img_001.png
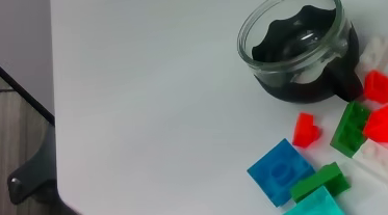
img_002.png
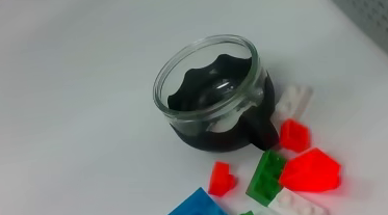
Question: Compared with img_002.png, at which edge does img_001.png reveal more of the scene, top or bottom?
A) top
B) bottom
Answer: B

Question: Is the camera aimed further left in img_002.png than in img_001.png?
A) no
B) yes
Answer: A

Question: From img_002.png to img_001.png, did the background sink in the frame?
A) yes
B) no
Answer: B

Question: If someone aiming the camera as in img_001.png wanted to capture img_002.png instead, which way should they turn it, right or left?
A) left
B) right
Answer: B

